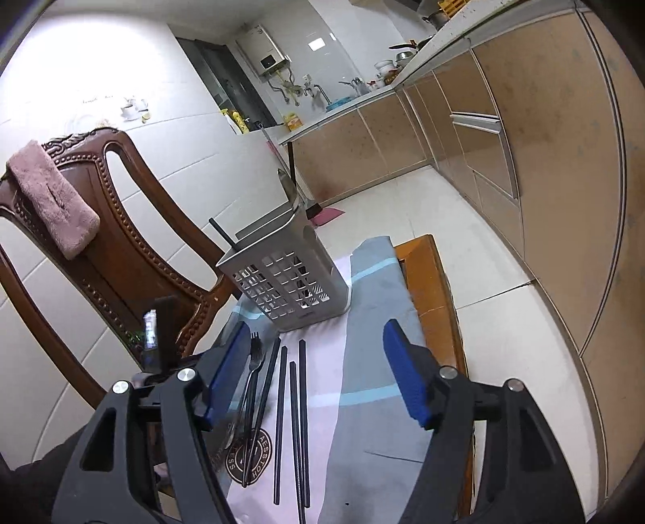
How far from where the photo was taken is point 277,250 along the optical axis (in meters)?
0.315

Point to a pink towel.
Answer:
[53,198]

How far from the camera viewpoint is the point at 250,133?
1685 millimetres

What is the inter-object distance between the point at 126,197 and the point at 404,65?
6.758 ft

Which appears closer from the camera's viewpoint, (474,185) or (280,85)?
(474,185)

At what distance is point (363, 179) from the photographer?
86.42 inches

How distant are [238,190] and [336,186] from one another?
116.2cm

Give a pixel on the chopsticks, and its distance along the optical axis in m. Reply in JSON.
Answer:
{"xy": [302, 403], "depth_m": 0.257}

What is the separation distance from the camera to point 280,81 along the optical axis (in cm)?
217.5

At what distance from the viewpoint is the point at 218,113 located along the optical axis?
1387mm

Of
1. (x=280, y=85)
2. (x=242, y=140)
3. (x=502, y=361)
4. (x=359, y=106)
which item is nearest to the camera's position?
(x=502, y=361)

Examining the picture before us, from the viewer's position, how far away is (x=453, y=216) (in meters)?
1.166

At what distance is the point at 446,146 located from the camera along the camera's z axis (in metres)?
1.115

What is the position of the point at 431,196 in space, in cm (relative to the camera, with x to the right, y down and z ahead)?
(74.0, -42.9, 147.7)

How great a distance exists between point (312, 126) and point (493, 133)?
5.912 feet

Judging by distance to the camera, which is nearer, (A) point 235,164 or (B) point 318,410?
(B) point 318,410

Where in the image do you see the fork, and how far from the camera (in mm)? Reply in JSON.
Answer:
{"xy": [252, 371], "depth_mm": 354}

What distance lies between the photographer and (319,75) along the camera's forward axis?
6.811 feet

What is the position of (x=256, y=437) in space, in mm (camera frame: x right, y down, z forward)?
(-77, 217, 243)

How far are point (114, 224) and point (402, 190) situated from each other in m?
1.854
